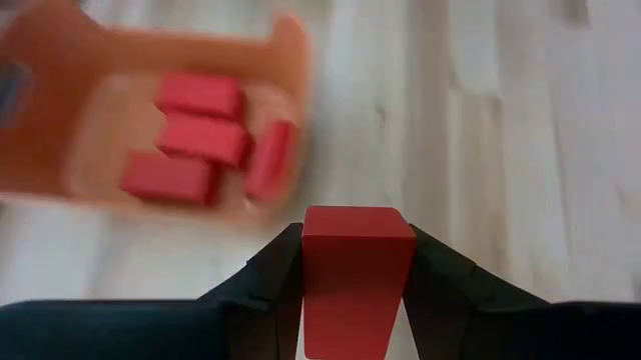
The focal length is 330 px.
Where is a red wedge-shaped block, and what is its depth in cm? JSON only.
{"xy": [196, 136], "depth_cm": 22.9}
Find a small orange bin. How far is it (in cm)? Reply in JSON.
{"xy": [87, 118], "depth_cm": 26.3}
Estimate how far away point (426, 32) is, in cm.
28.8
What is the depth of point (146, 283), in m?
0.23
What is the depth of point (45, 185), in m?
0.24
